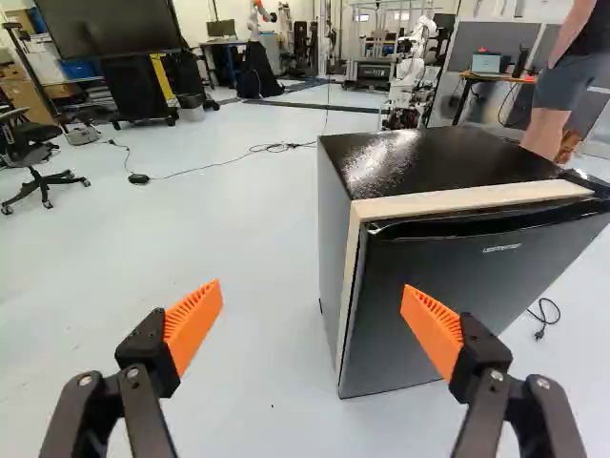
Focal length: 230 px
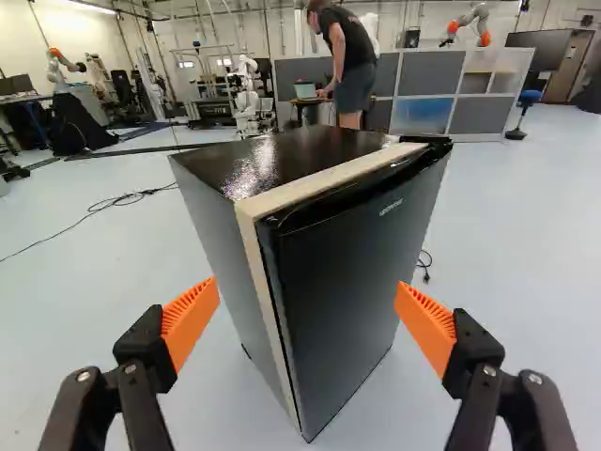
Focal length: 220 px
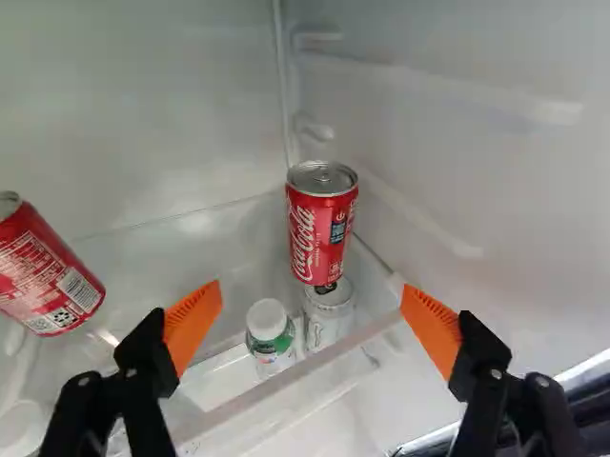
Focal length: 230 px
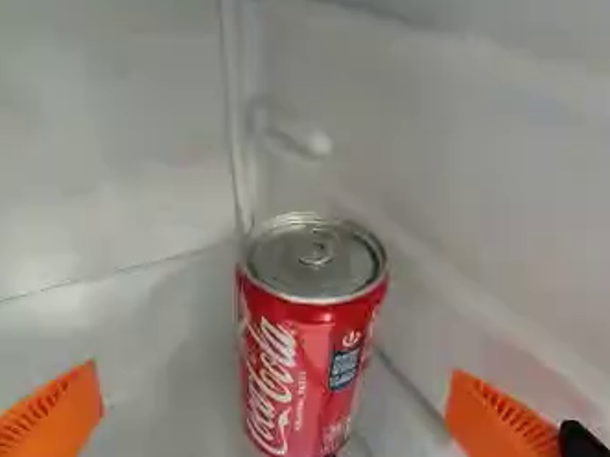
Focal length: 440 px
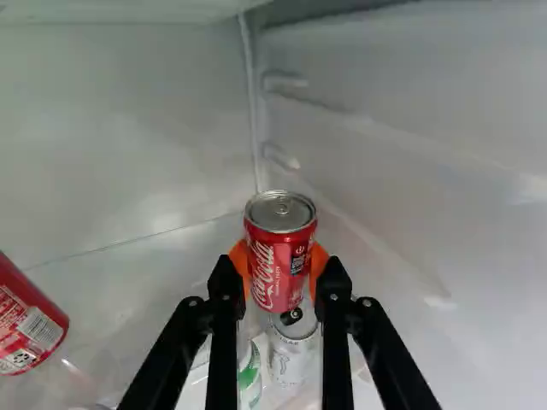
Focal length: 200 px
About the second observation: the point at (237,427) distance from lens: 0.70 m
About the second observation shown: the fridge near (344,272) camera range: 0.38 m
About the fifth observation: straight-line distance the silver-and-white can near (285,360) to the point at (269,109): 0.29 m
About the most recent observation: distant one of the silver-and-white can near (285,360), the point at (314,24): the silver-and-white can near (285,360)
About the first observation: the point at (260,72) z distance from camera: 4.58 m
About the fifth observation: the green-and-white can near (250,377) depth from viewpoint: 0.21 m
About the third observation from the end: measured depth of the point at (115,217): 0.28 m
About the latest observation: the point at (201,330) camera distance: 0.11 m
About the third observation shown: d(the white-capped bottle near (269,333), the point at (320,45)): 0.29 m
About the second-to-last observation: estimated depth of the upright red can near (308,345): 0.15 m
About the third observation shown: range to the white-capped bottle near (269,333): 0.23 m
